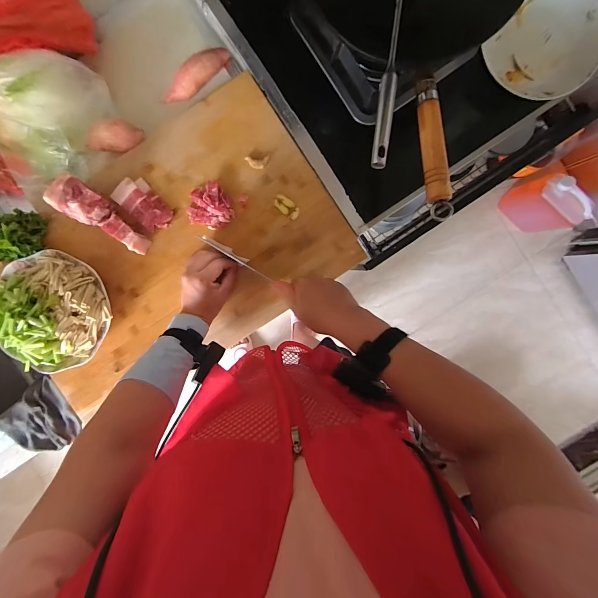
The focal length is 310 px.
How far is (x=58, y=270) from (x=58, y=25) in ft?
1.199

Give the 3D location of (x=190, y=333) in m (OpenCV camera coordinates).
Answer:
(-0.169, 0.051, 0.462)

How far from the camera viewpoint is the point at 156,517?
0.225m

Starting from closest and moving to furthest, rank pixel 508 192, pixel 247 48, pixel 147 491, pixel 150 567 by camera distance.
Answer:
pixel 150 567
pixel 147 491
pixel 247 48
pixel 508 192

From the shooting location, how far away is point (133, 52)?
1.694ft

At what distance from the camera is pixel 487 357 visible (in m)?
1.372

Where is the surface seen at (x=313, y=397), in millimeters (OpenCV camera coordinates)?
(16, 125, 402)

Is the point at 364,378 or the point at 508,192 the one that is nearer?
the point at 364,378

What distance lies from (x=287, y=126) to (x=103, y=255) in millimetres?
400

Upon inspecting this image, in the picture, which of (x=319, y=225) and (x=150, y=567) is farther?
(x=319, y=225)

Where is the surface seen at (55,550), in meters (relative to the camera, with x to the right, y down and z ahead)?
(-0.178, 0.182, 0.216)

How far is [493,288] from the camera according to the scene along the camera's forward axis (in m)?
1.404

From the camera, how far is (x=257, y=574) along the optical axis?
19.8cm

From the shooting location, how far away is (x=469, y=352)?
136.4 cm

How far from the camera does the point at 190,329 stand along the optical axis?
465 millimetres

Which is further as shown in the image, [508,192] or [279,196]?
[508,192]

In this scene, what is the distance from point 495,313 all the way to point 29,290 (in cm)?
158.7

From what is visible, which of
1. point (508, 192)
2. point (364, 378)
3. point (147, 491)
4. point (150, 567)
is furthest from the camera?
point (508, 192)

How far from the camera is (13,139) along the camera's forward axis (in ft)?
1.473

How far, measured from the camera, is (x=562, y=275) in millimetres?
1385

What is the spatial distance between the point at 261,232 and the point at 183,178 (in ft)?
0.543

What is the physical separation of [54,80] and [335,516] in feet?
2.150

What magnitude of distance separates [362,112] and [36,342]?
0.664 m
